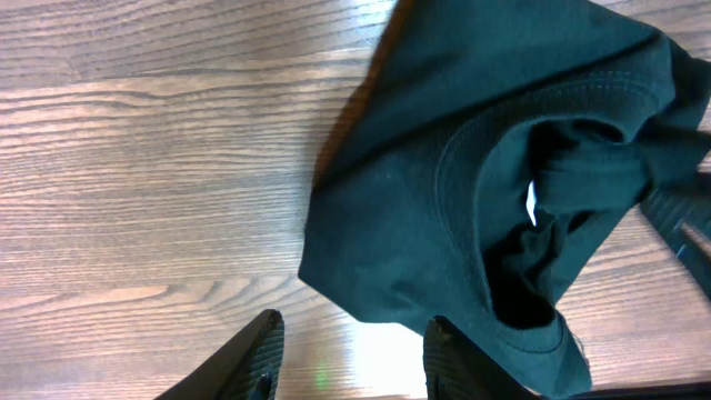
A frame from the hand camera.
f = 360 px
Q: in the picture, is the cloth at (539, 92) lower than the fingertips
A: no
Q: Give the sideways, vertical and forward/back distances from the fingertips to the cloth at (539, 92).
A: right by 0.092 m / up by 0.042 m / forward by 0.116 m
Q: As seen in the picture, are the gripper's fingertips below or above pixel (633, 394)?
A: above
